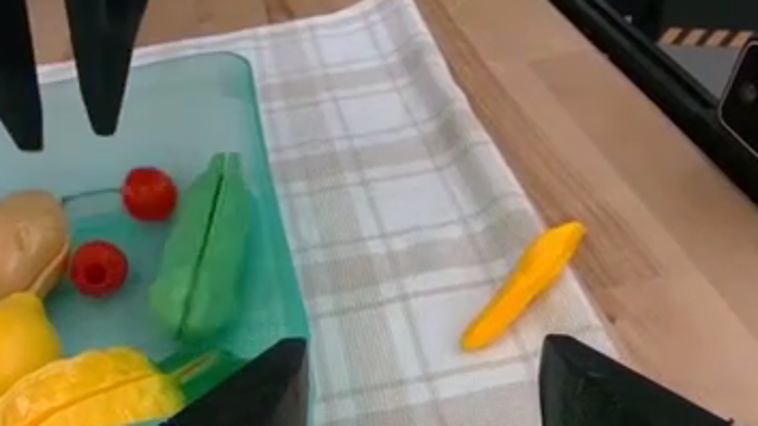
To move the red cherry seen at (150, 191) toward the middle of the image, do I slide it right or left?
right
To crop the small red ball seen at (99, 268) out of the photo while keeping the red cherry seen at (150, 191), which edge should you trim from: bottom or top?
bottom
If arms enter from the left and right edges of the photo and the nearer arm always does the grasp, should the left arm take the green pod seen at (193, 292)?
yes
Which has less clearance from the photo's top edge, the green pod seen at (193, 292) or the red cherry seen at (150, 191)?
the red cherry
